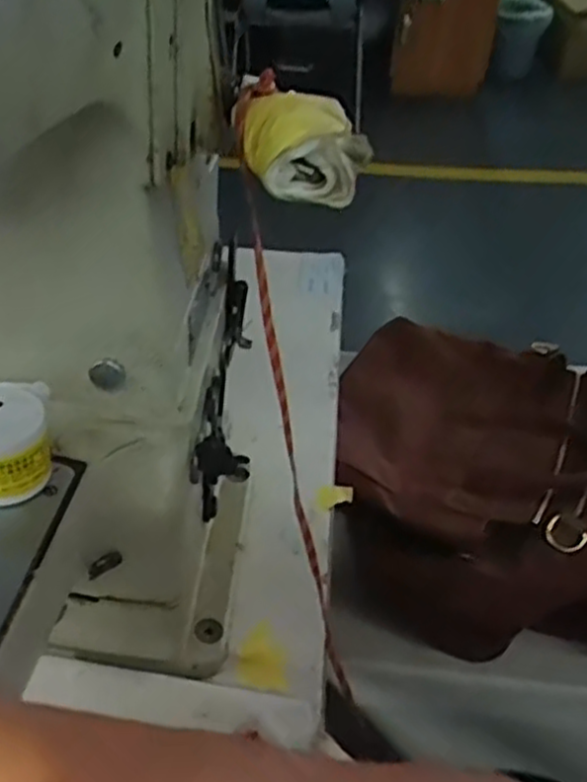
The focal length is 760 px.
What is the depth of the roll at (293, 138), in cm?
26.7
